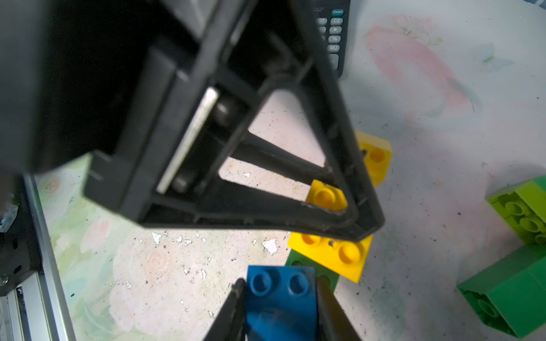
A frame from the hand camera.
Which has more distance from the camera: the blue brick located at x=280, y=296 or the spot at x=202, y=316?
The spot at x=202, y=316
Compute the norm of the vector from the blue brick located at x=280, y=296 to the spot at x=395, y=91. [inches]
Around 11.3in
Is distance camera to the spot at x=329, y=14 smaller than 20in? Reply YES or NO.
YES
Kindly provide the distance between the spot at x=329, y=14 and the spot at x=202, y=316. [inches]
Around 15.9in
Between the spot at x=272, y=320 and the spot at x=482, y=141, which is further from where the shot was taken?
The spot at x=482, y=141
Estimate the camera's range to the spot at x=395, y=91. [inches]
Around 10.3in
